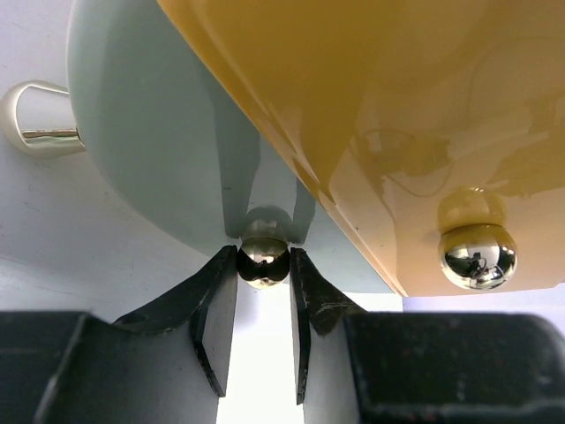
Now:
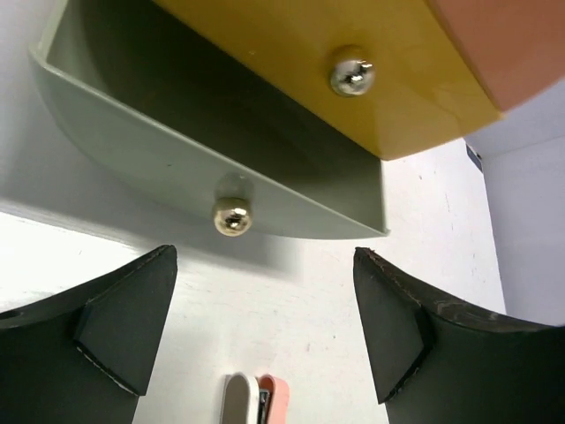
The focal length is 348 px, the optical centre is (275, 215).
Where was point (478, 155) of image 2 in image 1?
hidden
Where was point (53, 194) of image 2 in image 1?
out of view
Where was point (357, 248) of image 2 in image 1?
moved
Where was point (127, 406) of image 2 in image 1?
on the gripper
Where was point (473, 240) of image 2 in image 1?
hidden
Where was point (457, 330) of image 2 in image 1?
on the gripper
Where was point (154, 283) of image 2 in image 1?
on the gripper
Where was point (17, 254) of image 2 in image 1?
out of view
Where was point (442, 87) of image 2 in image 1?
hidden
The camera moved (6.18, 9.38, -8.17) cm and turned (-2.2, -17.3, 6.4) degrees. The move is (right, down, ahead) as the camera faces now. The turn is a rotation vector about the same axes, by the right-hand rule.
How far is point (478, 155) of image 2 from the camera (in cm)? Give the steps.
Same point in image 1: hidden, so can't triangulate
Depth by eye ~ 91.4 cm
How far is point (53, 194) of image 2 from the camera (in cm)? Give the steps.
Same point in image 1: out of view, so can't triangulate
Depth by eye ~ 18.7 cm
